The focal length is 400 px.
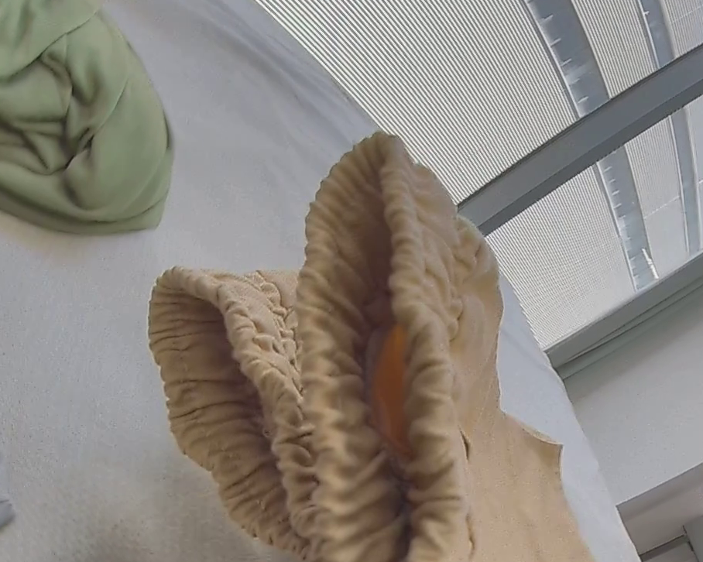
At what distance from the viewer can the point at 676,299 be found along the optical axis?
166.4 cm

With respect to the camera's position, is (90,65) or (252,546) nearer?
(252,546)

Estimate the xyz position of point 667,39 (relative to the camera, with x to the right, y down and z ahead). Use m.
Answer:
(1.097, -0.944, 1.124)

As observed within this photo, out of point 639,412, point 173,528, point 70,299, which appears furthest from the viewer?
point 639,412

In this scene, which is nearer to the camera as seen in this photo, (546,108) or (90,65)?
(90,65)

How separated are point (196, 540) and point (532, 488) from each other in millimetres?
316

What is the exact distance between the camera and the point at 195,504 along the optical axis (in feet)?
0.331

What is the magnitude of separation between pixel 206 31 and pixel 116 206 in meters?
0.316

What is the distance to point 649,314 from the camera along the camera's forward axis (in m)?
1.726

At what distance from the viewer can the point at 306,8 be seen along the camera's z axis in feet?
3.237

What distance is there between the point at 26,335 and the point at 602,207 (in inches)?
71.00

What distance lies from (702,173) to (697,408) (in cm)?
110.1

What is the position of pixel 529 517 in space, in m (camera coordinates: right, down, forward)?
(0.144, 0.187, 0.267)

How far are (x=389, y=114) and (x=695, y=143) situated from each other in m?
1.284

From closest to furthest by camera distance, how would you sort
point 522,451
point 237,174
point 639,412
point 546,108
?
point 237,174 → point 522,451 → point 546,108 → point 639,412

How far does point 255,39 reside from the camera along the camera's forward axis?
51.0 centimetres

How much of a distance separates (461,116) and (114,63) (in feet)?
4.302

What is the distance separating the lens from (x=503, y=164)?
56.58 inches

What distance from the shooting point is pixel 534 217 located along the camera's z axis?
4.792 ft

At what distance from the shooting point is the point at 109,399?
103mm

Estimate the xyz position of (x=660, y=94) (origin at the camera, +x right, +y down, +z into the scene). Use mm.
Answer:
(1063, -719, 1161)

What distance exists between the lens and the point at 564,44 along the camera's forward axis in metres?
1.146

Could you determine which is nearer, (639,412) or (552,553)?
(552,553)
